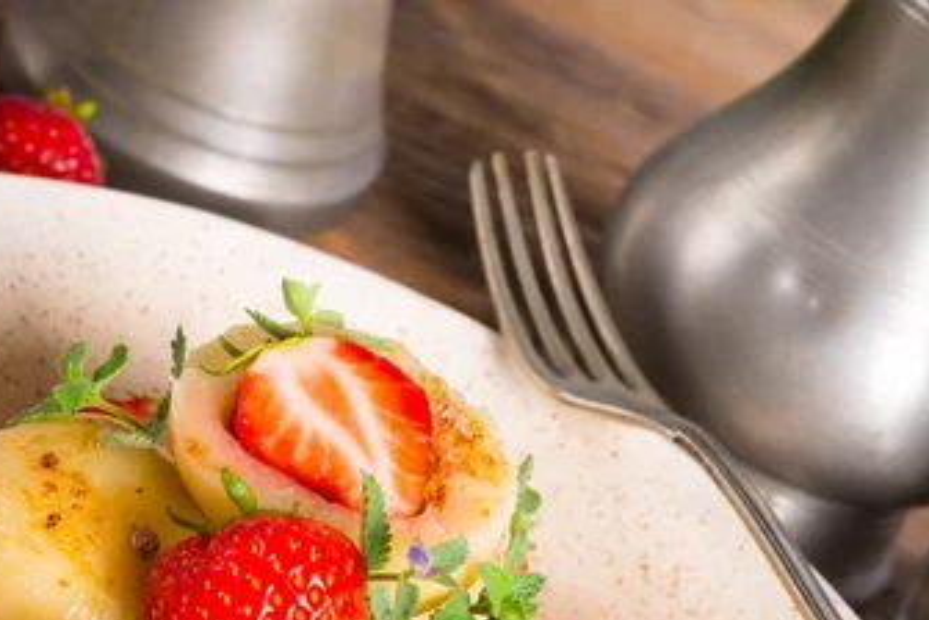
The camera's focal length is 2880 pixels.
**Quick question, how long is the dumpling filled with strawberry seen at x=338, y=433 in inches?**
2.3 inches

